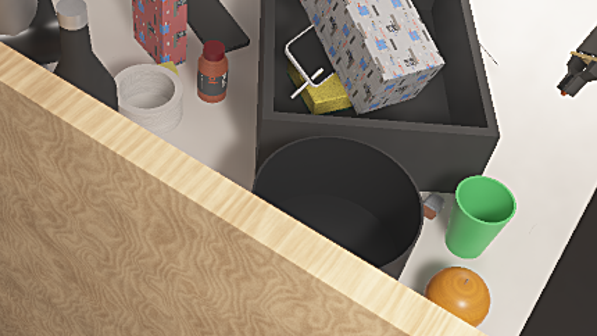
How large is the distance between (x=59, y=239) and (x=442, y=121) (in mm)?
779

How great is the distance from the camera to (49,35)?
0.93 metres

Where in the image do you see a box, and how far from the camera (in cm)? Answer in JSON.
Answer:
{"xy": [158, 3], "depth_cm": 107.2}

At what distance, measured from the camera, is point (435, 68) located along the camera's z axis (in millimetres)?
1065

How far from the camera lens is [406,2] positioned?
1.08 meters

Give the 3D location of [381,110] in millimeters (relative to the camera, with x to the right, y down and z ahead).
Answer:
(121, -85, 1160)

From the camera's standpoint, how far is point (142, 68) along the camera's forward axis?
1.09 metres

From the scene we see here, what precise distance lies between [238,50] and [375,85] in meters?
0.27

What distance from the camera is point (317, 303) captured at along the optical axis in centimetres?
35.2

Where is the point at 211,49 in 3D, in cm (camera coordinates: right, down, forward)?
(-11.9, -16.3, 107.5)

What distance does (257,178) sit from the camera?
35.71 inches

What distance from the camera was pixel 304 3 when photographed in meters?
1.15

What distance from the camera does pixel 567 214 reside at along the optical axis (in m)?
1.08

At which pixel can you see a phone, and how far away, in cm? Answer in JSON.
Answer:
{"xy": [214, 21], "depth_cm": 123.3}

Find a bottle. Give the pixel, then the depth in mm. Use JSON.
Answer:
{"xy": [213, 72], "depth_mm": 1086}

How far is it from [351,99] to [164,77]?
264 millimetres
